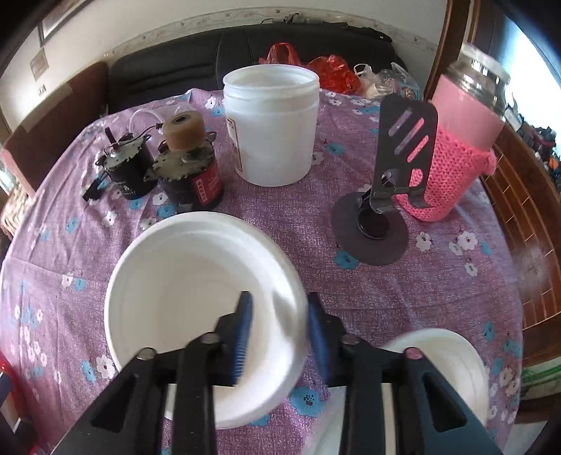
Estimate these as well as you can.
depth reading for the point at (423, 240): 182 mm
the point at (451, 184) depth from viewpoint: 137 mm
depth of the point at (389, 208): 140 mm
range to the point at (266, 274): 119 mm
